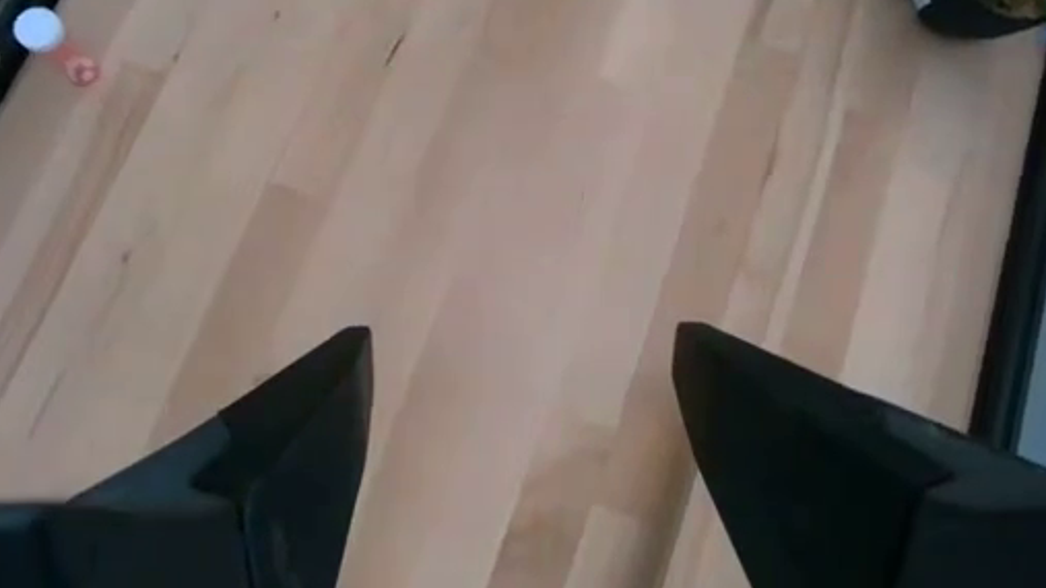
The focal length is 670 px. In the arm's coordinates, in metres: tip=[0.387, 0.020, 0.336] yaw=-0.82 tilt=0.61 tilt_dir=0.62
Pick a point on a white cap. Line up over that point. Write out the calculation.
White cap: at (38, 25)
Where the gripper would land: (425, 399)
Offset right in the picture: about -0.245 m
Offset up in the picture: about 0.217 m
Picture right, in the arm's axes = (cos(yaw), sin(yaw)) = (cos(-0.82), sin(-0.82)) = (0.682, -0.731)
Picture up, in the arm's axes = (-sin(yaw), cos(yaw)) = (0.731, 0.682)
Move = offset right * picture right + offset up * picture up = -0.245 * (0.682, -0.731) + 0.217 * (0.731, 0.682) = (-0.008, 0.327) m
Target = tip + move = (0.387, 0.020) + (-0.008, 0.327) = (0.379, 0.347) m
Length of the move = sqrt((-0.008)^2 + 0.327^2) = 0.327 m
Lined up already (within 0.02 m)? 0.327 >= 0.02, so no
